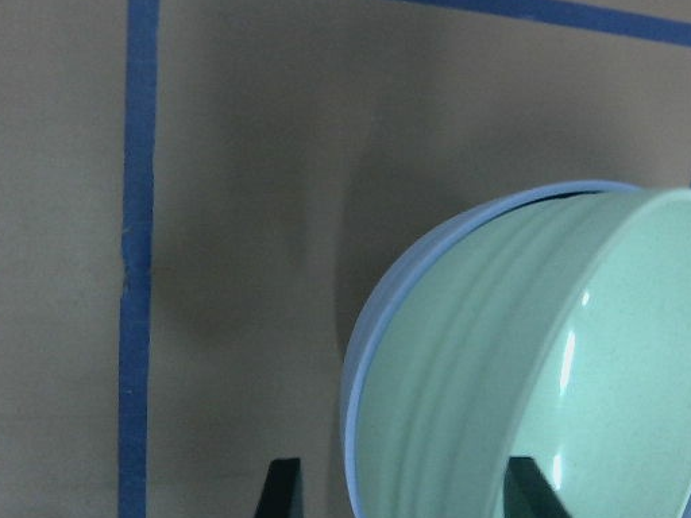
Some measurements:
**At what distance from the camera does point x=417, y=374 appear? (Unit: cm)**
16.0

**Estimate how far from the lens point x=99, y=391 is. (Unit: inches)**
8.9

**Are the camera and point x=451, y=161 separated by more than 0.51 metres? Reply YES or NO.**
NO

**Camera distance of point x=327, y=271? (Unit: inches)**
9.5

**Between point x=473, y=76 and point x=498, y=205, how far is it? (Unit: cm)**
8.7

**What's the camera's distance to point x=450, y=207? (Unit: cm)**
25.1

